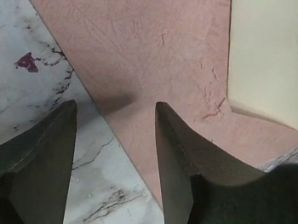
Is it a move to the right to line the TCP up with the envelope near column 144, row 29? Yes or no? yes
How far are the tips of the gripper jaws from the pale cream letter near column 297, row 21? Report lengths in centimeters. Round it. The pale cream letter near column 297, row 21 is 11cm away.
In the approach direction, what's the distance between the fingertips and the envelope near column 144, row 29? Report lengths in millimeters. Approx. 29mm.
